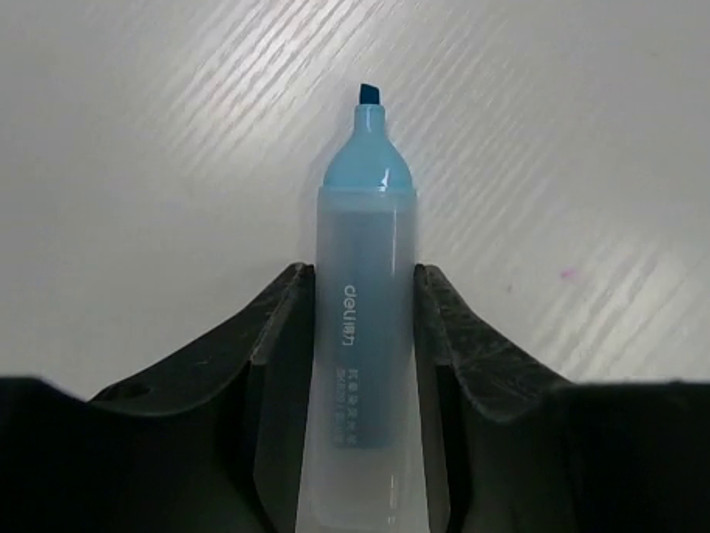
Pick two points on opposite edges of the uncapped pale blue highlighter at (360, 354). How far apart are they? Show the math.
Real size ≈ 10.6 cm
Opposite edges: (352, 529), (373, 85)
Size in the image = sqrt((373 - 352)^2 + (529 - 85)^2) = 444 px
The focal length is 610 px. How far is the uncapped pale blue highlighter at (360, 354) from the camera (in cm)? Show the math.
Depth = focal length * real size / size in the image = 610 * 10.6 / 444 = 14.6 cm
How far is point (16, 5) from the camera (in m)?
0.152
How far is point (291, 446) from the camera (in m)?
0.107
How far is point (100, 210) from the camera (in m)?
0.151
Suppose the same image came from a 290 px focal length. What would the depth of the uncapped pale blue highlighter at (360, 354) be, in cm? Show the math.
Depth = focal length * real size / size in the image = 290 * 10.6 / 444 = 6.9 cm
